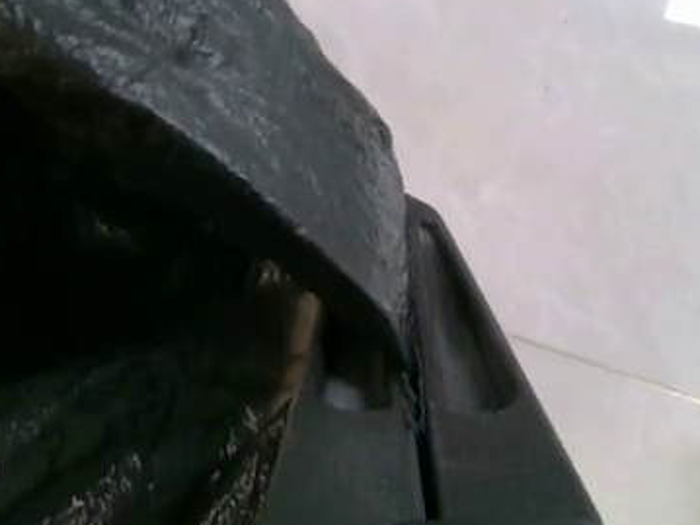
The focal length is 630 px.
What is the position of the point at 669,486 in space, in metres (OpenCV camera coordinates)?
(0.173, 0.122, 0.343)

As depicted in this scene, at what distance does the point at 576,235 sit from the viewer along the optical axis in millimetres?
362

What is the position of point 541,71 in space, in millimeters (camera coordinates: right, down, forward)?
(113, -113, 369)

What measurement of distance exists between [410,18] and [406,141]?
0.075 m

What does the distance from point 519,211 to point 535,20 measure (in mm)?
114

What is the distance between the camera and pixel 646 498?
13.52 inches

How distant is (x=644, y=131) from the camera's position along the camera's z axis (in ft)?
1.184

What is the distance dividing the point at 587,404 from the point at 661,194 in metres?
0.126

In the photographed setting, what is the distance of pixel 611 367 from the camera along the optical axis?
35.2 cm

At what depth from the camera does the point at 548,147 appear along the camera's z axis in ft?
1.204

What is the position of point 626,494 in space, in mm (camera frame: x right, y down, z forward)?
(151, 126, 345)

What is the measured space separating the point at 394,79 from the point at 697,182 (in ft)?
0.603

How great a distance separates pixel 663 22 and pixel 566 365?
20.7 centimetres

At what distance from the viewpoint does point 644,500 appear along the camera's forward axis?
344 millimetres

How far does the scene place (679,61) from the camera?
0.361m

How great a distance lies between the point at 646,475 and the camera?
13.53 inches

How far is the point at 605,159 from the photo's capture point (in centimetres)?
36.3

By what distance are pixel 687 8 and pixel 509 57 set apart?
10.6cm
